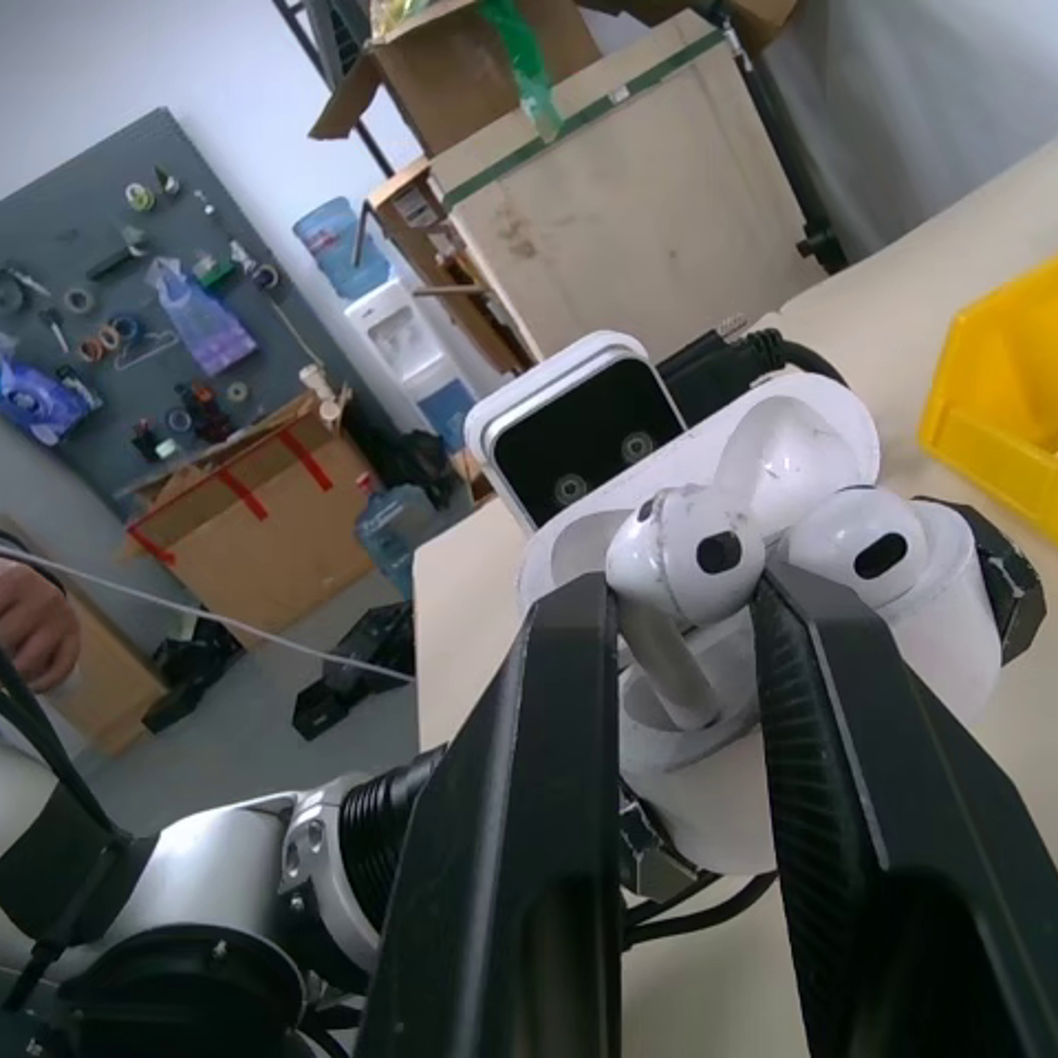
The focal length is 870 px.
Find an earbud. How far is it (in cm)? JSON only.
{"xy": [686, 556], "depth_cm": 9.4}
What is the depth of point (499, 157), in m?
1.01
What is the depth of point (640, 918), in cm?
28.9
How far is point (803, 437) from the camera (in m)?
0.17
